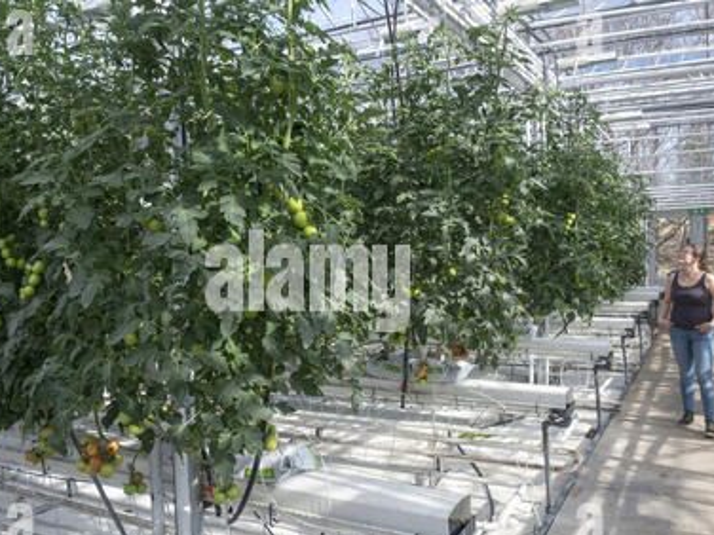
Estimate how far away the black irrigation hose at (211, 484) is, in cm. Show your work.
Opposite edges: (202, 449), (219, 517)
Actual size ≈ 19.1 cm
Size in the image = √((219 - 202)² + (517 - 449)²) = 70 px
Focal length ≈ 660 px
Distance = focal length × actual size / size in the image = 660 × 19.1 / 70 = 180.1 cm
